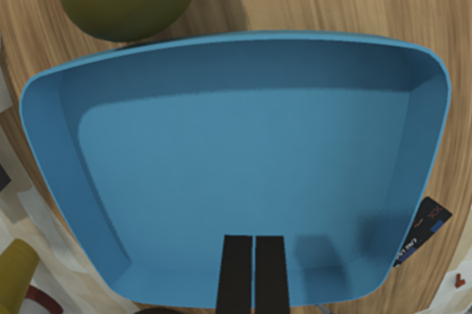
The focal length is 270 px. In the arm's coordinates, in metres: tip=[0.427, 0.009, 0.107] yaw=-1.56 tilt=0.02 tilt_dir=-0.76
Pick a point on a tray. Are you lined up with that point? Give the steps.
Tray: at (240, 156)
Spot straight below the gripper: (253, 153)
Offset right in the picture ≈ -0.008 m
Offset up in the picture ≈ -0.002 m
Picture right, in the arm's axes = (cos(yaw), sin(yaw)) = (cos(-1.56), sin(-1.56)) = (0.011, -1.000)
Picture up, in the arm's axes = (-sin(yaw), cos(yaw)) = (1.000, 0.011)
Move = offset right · picture right + offset up · picture up = -0.008 · (0.011, -1.000) + (-0.002) · (1.000, 0.011) = (-0.002, 0.008) m
Goal = tip + move = (0.427, 0.009) + (-0.002, 0.008) = (0.425, 0.017) m
Distance to move = √((-0.002)² + 0.008²) = 0.008 m
Lined up (within 0.02 m)? 0.008 < 0.02, so yes
